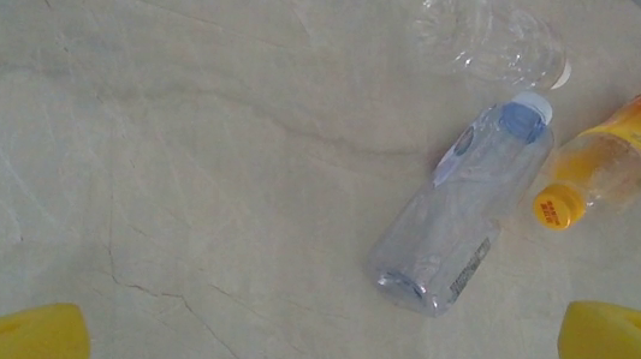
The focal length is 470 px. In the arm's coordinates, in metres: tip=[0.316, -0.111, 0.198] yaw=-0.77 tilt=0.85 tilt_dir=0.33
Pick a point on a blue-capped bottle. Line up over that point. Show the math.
Blue-capped bottle: at (423, 262)
Spot straight below the gripper: (164, 303)
Error right in the image ≈ 0.128 m
Error up in the image ≈ 0.021 m
Image right, in the arm's axes = (cos(yaw), sin(yaw)) = (cos(-0.77), sin(-0.77)) = (0.718, -0.696)
Image up, in the arm's axes = (-sin(yaw), cos(yaw)) = (0.696, 0.718)
Move = error right * image right + error up * image up = 0.128 * (0.718, -0.696) + 0.021 * (0.696, 0.718) = (0.107, -0.074) m
Target = tip + move = (0.316, -0.111) + (0.107, -0.074) = (0.423, -0.185) m
Length of the move = sqrt(0.107^2 + (-0.074)^2) = 0.130 m
Lined up before the move (within 0.02 m)? 0.130 >= 0.02, so no
